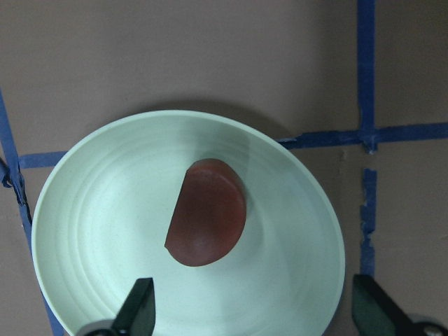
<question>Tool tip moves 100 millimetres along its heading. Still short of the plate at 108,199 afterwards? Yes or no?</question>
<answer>no</answer>
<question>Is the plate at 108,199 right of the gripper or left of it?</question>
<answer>left</answer>
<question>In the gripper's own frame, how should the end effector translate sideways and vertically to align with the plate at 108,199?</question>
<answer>left 93 millimetres, up 30 millimetres</answer>
